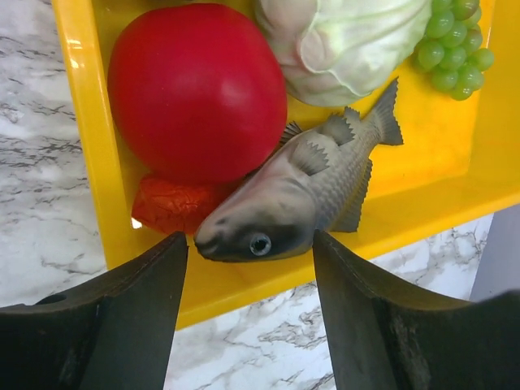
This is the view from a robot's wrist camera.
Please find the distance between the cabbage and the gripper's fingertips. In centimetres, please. 9.3
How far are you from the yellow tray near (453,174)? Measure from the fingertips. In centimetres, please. 28.2
